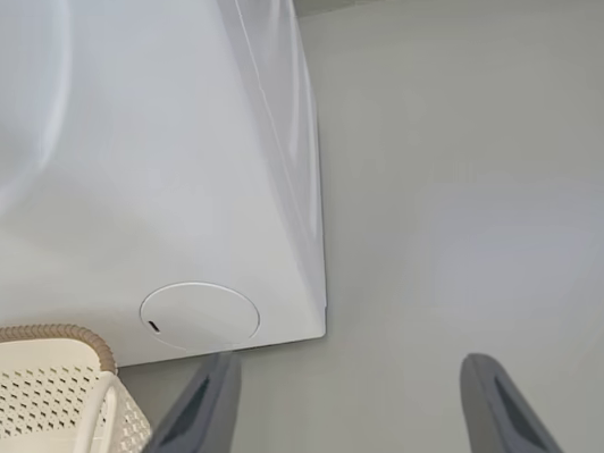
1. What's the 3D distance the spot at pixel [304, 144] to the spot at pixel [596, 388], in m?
0.351 m
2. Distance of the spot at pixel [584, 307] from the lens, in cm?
50.3 cm
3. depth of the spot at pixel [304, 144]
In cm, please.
57.5 cm
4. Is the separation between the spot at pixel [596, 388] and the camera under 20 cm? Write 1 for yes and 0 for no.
0
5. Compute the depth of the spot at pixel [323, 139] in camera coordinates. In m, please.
0.760 m
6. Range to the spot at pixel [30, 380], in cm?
49.7 cm
